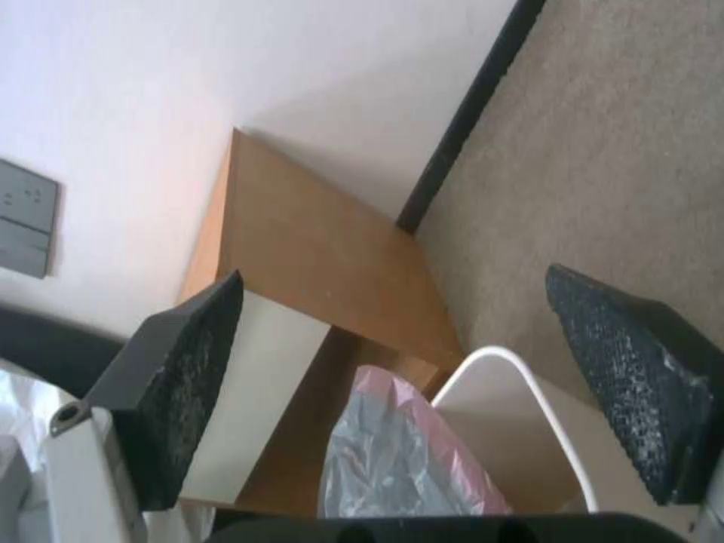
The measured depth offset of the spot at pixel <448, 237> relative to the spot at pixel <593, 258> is twenty-six centimetres.
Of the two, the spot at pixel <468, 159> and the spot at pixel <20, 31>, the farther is the spot at pixel <468, 159>.
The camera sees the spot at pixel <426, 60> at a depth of seventy-one centimetres.
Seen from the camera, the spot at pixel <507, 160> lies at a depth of sixty-nine centimetres.
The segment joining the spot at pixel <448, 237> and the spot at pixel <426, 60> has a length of twenty-seven centimetres.
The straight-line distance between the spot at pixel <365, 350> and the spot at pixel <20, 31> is seventy-two centimetres.
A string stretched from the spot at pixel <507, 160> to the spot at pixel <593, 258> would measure twenty-three centimetres.
